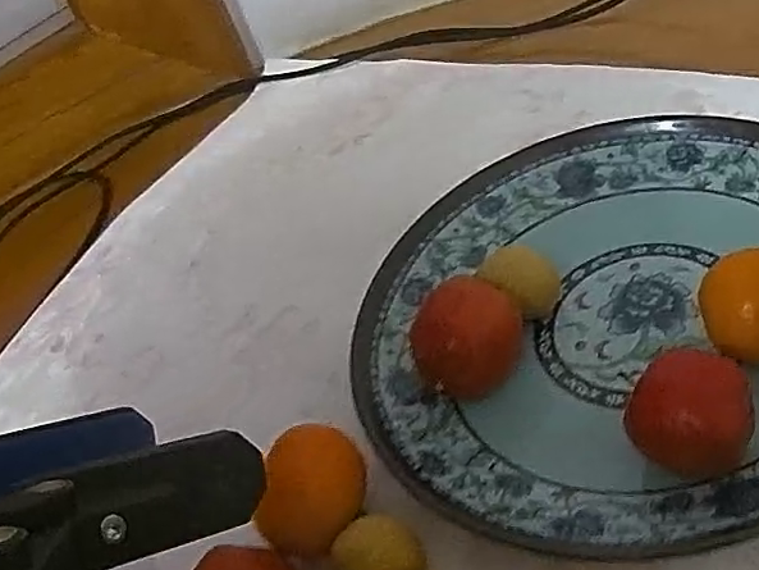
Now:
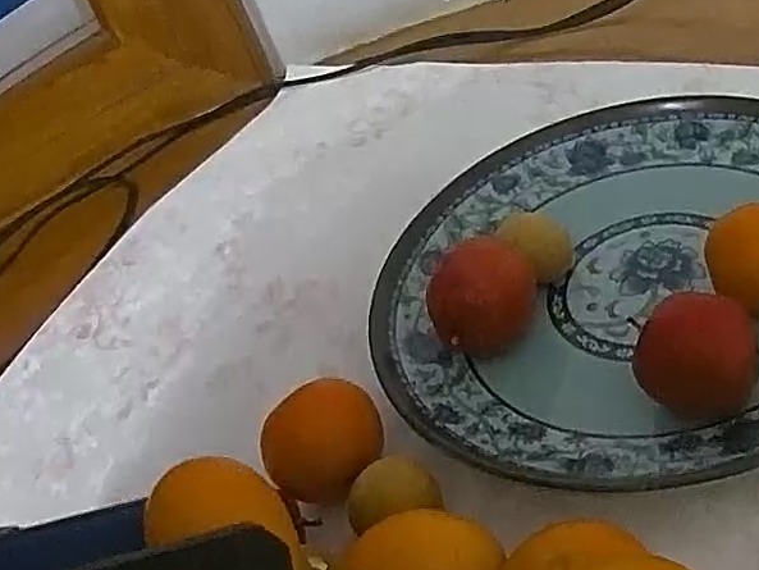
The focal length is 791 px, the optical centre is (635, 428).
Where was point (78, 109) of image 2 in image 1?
[51, 102]
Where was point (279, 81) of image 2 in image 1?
[257, 75]
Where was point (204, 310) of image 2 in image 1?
[179, 330]
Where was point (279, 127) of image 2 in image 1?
[256, 128]
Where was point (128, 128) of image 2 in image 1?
[102, 122]
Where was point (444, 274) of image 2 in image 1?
[429, 308]
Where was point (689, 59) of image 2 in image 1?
[678, 67]
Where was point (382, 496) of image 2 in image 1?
[365, 558]
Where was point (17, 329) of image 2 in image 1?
out of view
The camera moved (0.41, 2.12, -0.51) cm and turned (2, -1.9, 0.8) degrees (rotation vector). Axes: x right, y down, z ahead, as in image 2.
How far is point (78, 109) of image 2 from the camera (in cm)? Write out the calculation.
Match in image 1: (51, 102)
Lens distortion: too large to triangulate
Depth by eye ~ 41.2 cm
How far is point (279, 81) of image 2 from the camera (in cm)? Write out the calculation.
Match in image 1: (257, 75)
Lens distortion: too large to triangulate
Depth by eye ~ 45.0 cm
